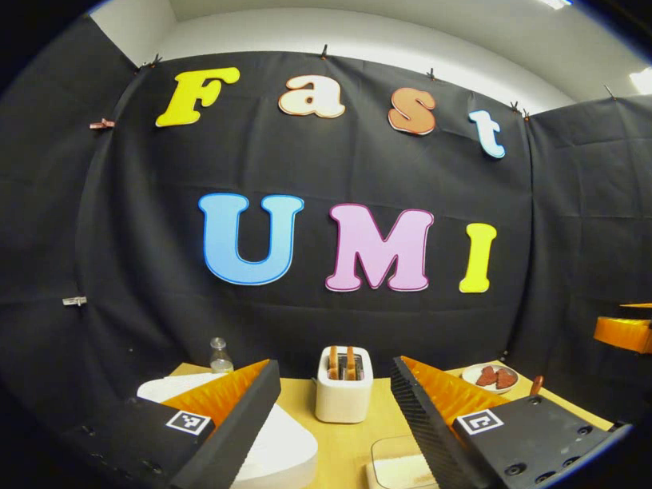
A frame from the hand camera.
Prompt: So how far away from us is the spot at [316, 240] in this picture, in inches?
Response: 31.1in

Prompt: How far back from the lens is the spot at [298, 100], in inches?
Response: 31.0in

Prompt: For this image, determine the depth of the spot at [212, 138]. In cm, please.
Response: 74.7cm

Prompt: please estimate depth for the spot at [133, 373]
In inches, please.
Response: 25.5in

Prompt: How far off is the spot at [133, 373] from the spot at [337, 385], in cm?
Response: 81.3cm

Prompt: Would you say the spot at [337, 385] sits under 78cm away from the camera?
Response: Yes

